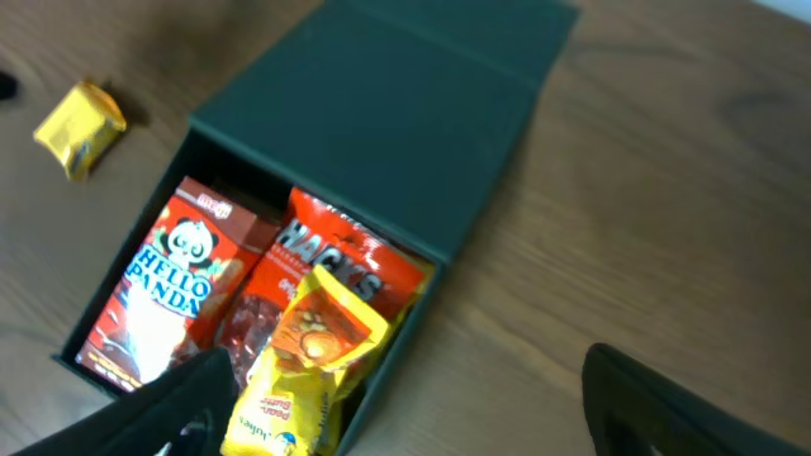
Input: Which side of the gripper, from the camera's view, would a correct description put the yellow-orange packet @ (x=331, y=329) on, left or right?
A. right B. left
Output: B
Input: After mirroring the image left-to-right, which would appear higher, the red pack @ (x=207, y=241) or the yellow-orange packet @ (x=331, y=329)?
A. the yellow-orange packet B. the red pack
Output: B
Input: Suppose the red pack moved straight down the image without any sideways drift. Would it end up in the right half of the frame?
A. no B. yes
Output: A
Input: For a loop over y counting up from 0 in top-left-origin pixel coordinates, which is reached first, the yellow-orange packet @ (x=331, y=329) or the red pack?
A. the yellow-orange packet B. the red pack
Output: B
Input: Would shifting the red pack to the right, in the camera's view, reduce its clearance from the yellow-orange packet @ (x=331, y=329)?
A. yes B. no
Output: A
